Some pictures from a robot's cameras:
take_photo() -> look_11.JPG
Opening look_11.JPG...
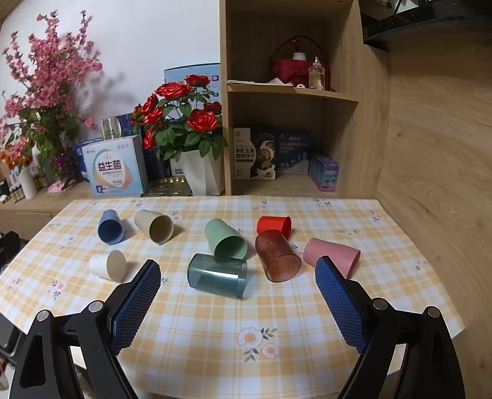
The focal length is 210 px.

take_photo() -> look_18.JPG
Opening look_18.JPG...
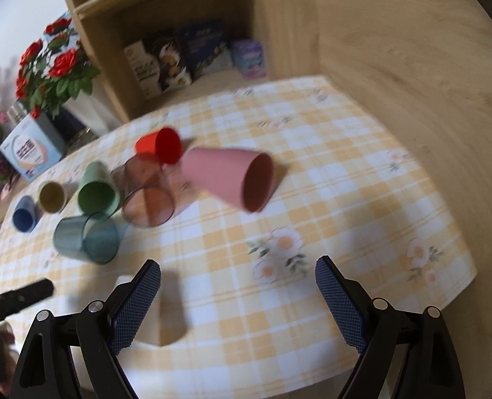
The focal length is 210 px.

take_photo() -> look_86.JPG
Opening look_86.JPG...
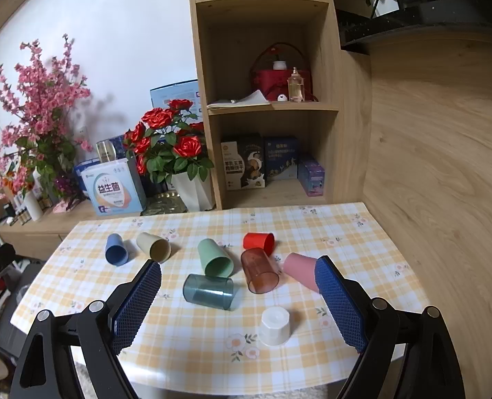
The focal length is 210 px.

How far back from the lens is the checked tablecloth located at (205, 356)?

The depth of the checked tablecloth located at (205, 356) is 30.6 centimeters.

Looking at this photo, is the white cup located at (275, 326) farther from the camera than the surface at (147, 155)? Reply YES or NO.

NO

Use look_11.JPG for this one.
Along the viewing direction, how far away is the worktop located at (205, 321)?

The worktop located at (205, 321) sits 29.8 centimeters from the camera.

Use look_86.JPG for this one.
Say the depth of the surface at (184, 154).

The surface at (184, 154) sits 57.9 centimeters from the camera.

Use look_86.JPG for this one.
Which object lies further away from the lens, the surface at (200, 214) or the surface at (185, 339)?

Checking the surface at (200, 214) against the surface at (185, 339), the farther from the camera turns out to be the surface at (200, 214).

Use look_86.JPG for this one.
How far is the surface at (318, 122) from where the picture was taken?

The distance from the camera to the surface at (318, 122) comes out to 78.4 centimeters.

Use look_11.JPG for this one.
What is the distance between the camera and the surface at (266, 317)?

The depth of the surface at (266, 317) is 30.7 centimeters.

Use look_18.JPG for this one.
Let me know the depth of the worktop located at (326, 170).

The depth of the worktop located at (326, 170) is 28.1 centimeters.

